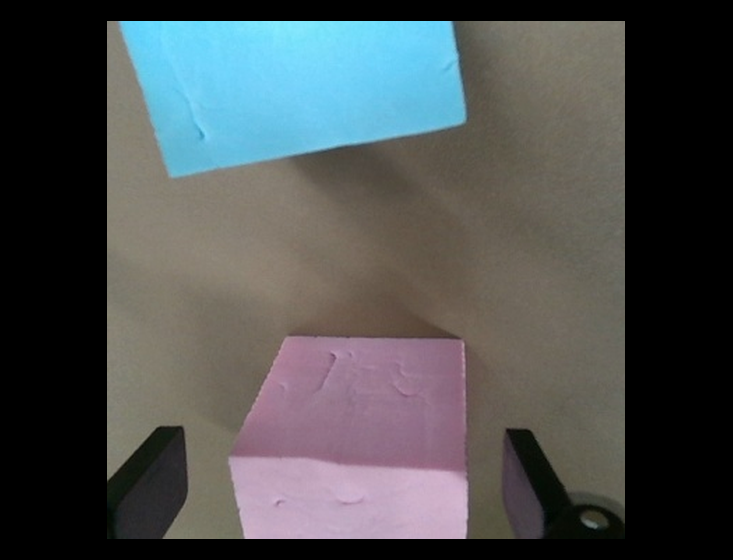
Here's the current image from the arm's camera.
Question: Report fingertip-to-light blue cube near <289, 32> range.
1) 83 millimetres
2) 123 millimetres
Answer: 2

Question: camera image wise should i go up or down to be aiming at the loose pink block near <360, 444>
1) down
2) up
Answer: 2

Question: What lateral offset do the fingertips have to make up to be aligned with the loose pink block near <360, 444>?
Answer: right 6 millimetres

